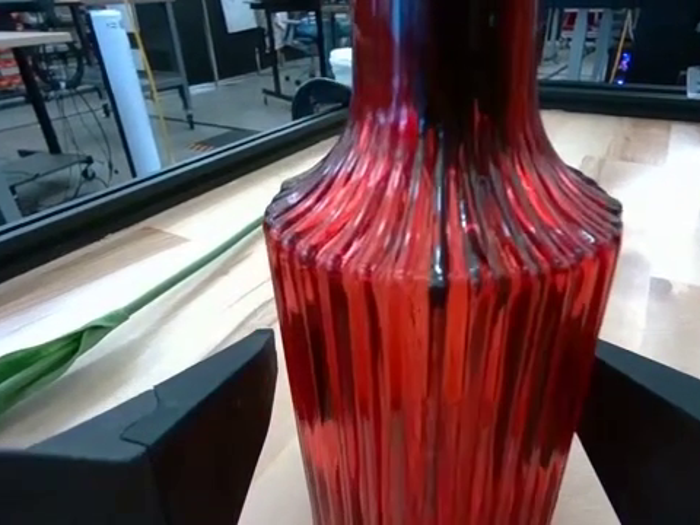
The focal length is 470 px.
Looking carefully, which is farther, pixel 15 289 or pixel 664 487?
pixel 15 289

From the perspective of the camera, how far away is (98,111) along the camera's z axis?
3483mm

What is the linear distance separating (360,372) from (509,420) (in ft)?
0.082

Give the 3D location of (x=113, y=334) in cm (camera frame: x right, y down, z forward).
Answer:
(-9.6, 2.9, 19.6)

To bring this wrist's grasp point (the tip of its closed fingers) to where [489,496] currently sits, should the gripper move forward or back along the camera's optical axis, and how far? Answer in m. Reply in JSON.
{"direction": "back", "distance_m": 0.029}

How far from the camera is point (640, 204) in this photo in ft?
0.905

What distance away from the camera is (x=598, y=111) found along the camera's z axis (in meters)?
0.470

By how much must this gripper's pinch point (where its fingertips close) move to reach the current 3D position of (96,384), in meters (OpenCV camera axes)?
(-0.106, 0.023, 0.063)

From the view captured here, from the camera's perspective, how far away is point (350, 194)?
69 millimetres

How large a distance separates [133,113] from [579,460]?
9.183 feet

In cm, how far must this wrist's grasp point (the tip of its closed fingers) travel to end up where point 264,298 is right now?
11.8

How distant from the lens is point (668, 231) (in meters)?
0.246

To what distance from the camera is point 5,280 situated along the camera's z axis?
0.241m

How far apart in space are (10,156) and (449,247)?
3.763 m

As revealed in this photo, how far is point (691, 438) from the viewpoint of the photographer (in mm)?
64

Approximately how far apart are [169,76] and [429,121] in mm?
4086

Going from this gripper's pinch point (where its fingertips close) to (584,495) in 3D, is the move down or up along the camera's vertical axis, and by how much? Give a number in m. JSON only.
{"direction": "down", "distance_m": 0.042}

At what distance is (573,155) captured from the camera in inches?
14.23

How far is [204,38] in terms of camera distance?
3995 millimetres

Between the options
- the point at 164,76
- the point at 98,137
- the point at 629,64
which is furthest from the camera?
the point at 164,76

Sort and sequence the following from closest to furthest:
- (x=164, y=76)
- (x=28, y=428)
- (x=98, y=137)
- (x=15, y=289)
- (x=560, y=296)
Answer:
1. (x=560, y=296)
2. (x=28, y=428)
3. (x=15, y=289)
4. (x=98, y=137)
5. (x=164, y=76)

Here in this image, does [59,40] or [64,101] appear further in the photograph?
[64,101]

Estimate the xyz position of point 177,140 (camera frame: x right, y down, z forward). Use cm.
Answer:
(-124.6, -88.2, 349.1)

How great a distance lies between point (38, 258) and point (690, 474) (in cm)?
28.6

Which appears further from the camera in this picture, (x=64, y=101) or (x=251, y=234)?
(x=64, y=101)

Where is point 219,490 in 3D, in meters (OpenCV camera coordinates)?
(-0.021, 0.038, 0.078)
